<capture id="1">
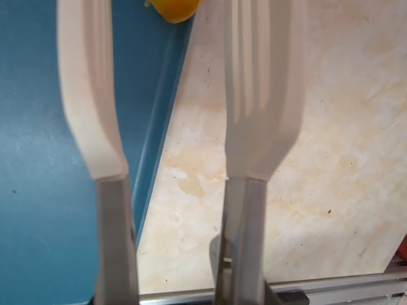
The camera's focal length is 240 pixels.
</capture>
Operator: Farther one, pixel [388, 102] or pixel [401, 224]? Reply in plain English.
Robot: Pixel [401, 224] is the more distant one.
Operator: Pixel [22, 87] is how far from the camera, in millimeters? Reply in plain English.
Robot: Approximately 117 millimeters.
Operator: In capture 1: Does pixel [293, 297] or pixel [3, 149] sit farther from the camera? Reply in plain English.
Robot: Pixel [293, 297], it's more distant.
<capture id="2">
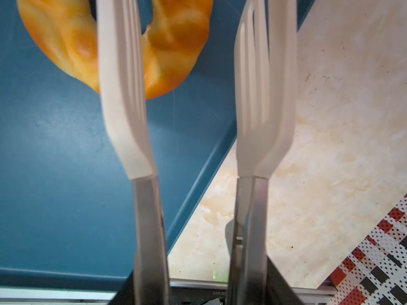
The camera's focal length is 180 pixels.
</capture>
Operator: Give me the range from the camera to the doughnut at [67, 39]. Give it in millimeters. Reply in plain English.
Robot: 91 millimeters, roughly.
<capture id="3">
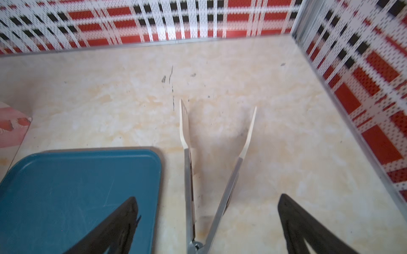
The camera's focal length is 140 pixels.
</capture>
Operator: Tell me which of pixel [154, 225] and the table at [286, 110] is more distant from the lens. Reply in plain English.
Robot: The table at [286, 110], it's more distant.
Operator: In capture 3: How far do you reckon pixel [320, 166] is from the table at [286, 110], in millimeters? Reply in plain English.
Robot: It comes to 113 millimeters.
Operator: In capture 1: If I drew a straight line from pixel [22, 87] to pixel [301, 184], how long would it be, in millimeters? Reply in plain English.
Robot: I'd say 230 millimeters.
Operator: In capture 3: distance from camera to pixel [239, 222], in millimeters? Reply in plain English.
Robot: Estimated at 205 millimeters.
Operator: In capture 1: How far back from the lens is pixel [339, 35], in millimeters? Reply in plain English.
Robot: I'd say 186 millimeters.
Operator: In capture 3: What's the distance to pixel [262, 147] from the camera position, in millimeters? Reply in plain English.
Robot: It's about 260 millimeters away.
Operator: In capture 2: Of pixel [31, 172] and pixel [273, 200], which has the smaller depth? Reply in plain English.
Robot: Should be pixel [31, 172].
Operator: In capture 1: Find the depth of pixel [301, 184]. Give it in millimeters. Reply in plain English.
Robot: About 236 millimeters from the camera.
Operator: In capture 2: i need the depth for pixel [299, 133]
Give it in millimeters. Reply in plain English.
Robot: 197 millimeters or so.
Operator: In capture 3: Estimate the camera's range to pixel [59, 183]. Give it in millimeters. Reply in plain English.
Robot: About 237 millimeters from the camera.
